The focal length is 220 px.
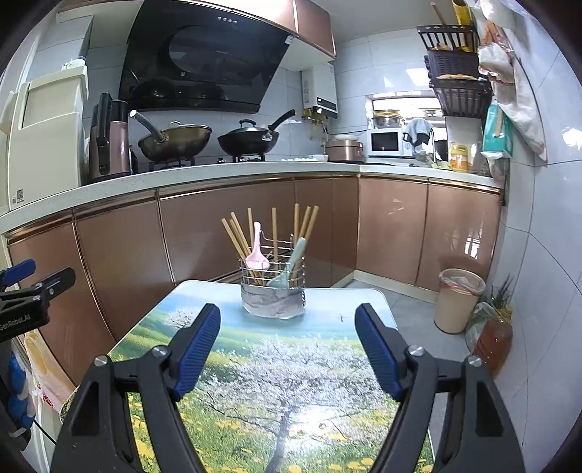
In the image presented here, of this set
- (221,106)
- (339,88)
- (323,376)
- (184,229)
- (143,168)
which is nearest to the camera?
(323,376)

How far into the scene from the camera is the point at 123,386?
0.182 ft

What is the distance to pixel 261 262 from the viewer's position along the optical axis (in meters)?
0.481

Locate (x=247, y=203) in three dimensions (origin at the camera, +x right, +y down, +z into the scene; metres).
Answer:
(-0.144, -0.147, 0.774)

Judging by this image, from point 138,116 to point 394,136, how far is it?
1725 millimetres

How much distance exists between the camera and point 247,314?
0.497 metres

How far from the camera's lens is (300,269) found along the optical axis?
1.552ft

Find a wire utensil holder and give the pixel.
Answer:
(273, 291)

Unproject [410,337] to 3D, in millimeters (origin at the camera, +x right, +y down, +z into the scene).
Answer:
(619, 469, 935)

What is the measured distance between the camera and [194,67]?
760mm

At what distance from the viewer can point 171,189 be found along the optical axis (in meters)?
0.566

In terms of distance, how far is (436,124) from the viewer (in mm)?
1322

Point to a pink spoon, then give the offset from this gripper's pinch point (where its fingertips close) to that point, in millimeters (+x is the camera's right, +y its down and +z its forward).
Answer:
(256,256), offset (-69, -11, 356)

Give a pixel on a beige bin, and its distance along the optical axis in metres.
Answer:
(458, 298), 0.818 metres

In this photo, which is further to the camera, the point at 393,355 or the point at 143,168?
the point at 143,168

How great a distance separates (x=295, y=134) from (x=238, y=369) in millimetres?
1693

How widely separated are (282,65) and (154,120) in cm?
107.0

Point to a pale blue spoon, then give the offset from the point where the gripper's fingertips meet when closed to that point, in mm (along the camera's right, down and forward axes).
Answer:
(289,265), offset (2, 6, 325)

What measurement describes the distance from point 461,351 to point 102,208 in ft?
4.964

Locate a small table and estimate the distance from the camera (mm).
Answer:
[262, 382], 314 mm

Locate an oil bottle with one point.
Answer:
(493, 338)

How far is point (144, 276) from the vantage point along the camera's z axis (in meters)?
0.556

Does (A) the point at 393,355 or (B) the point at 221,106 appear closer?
(A) the point at 393,355
